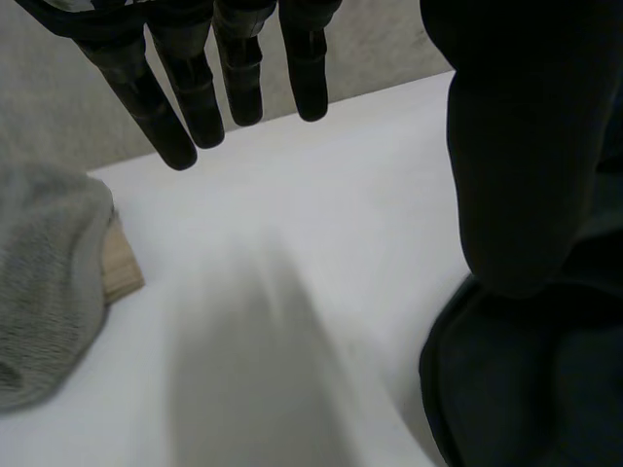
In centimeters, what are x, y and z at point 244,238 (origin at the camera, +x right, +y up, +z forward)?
(-5.8, -0.2, 33.0)

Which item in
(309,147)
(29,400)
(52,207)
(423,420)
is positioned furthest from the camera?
(309,147)

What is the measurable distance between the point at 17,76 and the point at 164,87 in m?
0.190

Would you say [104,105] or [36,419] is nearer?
[36,419]

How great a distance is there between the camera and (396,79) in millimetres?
693

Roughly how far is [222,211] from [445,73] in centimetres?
54.3

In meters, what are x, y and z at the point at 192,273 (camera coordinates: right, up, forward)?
(-0.094, -0.029, 0.298)

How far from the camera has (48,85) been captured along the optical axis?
0.537 metres

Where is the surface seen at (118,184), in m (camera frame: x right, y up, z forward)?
(-0.263, 0.071, 0.516)

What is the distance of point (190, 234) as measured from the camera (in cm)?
35.2

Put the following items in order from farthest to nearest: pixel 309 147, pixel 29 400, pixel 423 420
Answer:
pixel 309 147 > pixel 29 400 > pixel 423 420

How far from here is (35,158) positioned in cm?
57.3

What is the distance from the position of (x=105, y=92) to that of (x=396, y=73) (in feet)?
1.585

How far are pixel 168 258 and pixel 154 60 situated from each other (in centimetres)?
38.7

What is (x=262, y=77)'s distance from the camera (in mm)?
625

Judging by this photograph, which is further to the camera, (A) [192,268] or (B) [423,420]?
(A) [192,268]

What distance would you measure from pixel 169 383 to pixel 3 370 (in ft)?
0.302

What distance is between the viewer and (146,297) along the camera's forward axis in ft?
0.926

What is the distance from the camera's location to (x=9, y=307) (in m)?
0.220

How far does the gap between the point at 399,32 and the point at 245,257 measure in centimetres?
54.8

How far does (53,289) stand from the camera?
0.243 metres

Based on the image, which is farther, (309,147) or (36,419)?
(309,147)

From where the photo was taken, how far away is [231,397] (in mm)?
200
